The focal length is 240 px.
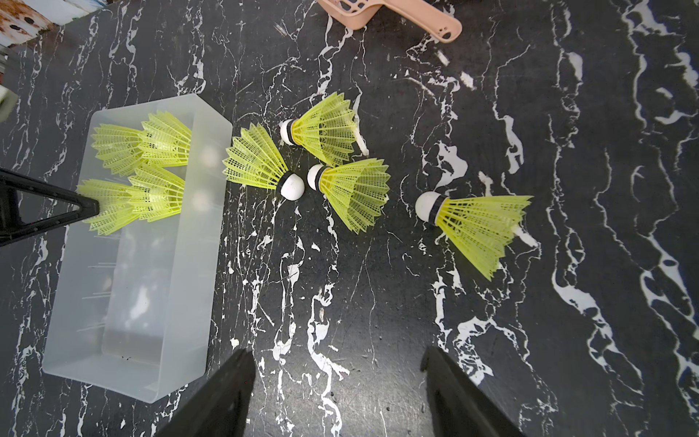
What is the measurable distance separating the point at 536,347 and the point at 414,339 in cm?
9.4

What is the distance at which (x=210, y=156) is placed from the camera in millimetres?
286

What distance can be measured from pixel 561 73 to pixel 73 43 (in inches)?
29.95

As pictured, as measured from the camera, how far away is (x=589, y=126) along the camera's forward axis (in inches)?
8.21

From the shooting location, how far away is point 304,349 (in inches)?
9.83

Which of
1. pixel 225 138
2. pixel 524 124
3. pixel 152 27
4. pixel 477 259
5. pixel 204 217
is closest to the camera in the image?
pixel 477 259

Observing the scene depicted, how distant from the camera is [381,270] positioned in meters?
0.24

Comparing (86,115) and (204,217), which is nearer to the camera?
(204,217)

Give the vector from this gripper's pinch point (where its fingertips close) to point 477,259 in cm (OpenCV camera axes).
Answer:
(10.4, -2.4, 9.0)

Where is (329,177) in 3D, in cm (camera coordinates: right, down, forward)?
(-0.9, -3.9, 23.2)

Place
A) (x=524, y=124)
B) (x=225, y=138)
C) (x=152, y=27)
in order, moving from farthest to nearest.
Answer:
(x=152, y=27), (x=225, y=138), (x=524, y=124)

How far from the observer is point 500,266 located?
212 mm

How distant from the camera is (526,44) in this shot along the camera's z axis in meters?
0.23

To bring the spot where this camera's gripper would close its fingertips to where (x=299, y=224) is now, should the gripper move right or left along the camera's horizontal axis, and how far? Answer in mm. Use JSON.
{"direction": "left", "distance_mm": 45}

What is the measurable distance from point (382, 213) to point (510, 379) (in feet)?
0.55

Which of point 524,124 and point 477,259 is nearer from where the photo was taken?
point 477,259

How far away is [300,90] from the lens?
0.977ft

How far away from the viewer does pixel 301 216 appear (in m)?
0.27

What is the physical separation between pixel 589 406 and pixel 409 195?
20.3cm

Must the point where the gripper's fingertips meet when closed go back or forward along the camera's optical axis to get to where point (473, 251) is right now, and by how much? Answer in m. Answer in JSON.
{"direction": "forward", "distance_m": 0.089}

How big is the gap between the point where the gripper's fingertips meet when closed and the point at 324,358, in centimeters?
16.7

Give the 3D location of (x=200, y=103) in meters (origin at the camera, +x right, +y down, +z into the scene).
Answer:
(-0.154, -0.123, 0.272)

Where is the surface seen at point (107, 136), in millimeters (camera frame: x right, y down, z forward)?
(-287, -98, 302)

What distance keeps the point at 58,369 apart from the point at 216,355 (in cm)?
17.9

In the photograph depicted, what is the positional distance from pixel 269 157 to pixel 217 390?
0.21 metres

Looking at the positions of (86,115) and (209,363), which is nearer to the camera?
(209,363)

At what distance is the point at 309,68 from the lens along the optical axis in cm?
29.8
